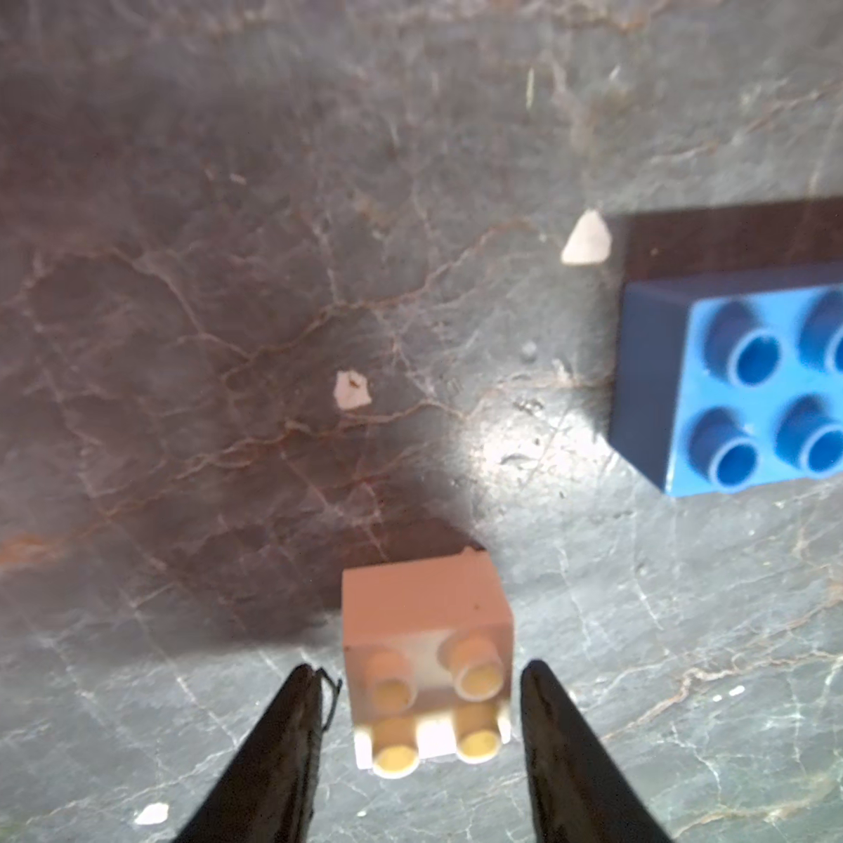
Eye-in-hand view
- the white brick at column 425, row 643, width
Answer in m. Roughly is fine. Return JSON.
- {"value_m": 0.03}
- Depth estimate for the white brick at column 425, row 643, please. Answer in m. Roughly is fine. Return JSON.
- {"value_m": 0.09}
